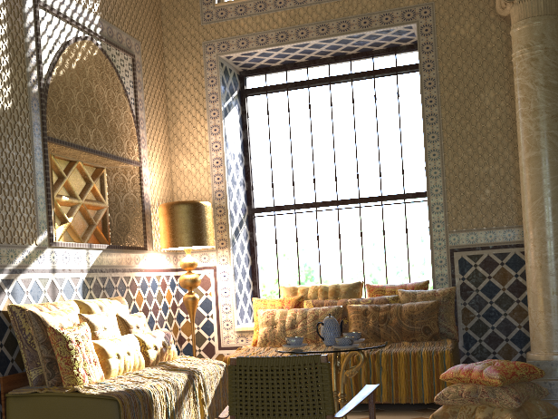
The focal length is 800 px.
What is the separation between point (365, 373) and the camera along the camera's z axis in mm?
9620

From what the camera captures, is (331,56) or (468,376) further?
(331,56)

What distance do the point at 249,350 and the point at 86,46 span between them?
4341 mm

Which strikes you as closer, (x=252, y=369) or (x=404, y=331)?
(x=252, y=369)

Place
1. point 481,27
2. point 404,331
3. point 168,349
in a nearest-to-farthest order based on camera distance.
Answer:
point 168,349, point 404,331, point 481,27

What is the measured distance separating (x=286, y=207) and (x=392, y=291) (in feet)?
8.02

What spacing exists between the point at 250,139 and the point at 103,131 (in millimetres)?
3556

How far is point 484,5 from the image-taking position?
35.8ft

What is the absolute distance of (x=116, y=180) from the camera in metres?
10.6

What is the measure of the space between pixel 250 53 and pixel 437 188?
132 inches

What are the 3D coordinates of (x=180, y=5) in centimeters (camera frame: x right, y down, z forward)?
(-146, -298, 1209)

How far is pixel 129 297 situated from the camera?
33.5 feet

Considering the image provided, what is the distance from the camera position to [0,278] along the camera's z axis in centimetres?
755

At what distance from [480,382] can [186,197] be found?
17.5ft

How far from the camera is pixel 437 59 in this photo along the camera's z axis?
1104 cm

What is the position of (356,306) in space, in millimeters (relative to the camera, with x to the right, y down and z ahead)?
(1002, 1265, 10423)

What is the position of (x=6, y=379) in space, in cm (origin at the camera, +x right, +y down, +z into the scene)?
(-258, 160, 735)

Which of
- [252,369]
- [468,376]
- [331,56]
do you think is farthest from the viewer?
[331,56]

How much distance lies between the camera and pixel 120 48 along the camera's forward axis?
1064 centimetres

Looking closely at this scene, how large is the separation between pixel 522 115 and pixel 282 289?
3.82m

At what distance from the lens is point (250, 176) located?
497 inches

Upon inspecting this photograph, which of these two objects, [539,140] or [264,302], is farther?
[264,302]

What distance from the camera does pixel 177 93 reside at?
12.0 metres
